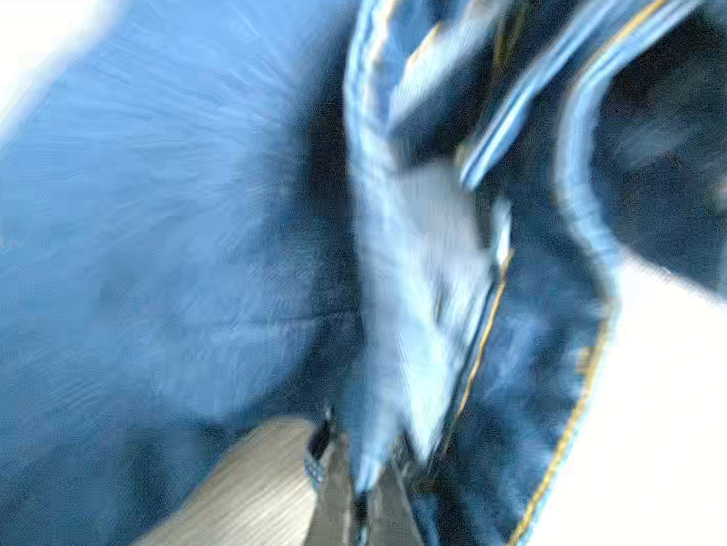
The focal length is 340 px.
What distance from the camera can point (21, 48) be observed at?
0.20 m

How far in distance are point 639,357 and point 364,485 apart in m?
0.20

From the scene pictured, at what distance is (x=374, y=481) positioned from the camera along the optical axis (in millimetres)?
74

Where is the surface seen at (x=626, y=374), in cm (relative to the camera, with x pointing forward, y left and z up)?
(19.1, -14.3, -5.1)

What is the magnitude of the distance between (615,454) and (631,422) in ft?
0.06

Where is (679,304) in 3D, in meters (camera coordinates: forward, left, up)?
(0.214, -0.193, -0.018)

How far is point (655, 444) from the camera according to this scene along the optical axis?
17.9cm

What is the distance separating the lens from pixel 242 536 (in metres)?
0.14

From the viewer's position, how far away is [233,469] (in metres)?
0.15

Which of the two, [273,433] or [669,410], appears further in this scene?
[669,410]

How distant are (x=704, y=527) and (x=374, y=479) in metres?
0.20

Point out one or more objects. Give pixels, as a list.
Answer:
- blue skirt (151, 246)

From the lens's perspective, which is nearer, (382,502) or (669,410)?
(382,502)

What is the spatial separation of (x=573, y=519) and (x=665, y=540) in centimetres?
4.5

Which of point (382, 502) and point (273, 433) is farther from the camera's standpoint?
point (273, 433)

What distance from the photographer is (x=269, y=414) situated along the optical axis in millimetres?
159

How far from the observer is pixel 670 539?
16.4 cm

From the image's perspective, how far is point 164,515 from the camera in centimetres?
14.0
